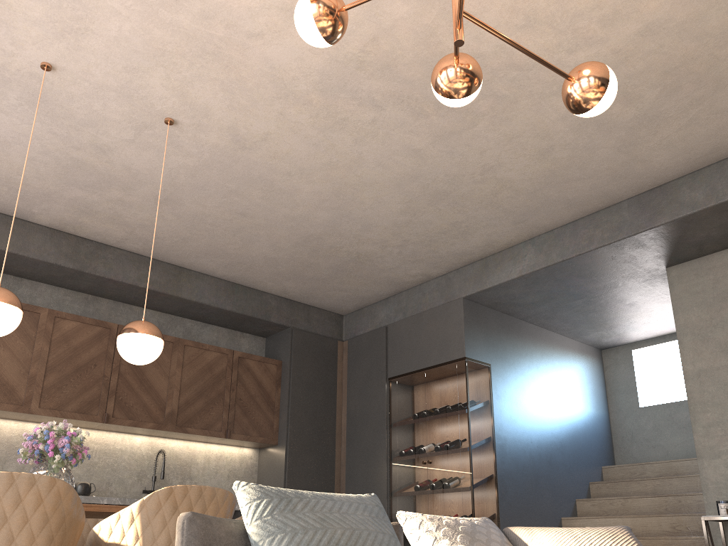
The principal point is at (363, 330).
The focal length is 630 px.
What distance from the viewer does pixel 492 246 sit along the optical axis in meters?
5.39

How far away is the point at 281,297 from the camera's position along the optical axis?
6.50 metres

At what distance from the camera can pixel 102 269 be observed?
210 inches

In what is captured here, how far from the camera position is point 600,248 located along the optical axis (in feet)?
15.6

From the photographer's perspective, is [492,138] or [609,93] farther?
[492,138]

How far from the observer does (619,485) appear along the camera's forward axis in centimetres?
609

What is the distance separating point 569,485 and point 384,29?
4609 mm

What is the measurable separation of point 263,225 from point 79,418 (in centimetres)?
215

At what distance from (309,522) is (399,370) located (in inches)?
176

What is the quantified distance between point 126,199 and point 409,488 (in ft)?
11.2

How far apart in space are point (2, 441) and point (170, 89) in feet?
10.4

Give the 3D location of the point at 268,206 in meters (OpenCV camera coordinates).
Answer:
(-0.73, -0.94, 4.78)

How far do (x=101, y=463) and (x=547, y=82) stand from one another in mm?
4564

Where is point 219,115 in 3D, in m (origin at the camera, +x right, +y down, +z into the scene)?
(-0.87, -1.29, 3.78)

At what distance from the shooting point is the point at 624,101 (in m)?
3.63

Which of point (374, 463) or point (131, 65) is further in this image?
point (374, 463)

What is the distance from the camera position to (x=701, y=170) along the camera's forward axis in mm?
4258

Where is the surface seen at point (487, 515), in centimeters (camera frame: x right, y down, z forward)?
(102, 153, 520)

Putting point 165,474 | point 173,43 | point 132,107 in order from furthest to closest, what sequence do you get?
point 165,474 > point 132,107 > point 173,43

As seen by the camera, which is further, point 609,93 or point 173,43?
point 173,43

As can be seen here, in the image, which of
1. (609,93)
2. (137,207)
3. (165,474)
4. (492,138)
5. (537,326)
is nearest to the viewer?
(609,93)

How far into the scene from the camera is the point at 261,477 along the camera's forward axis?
20.7ft

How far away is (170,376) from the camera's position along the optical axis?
5641mm
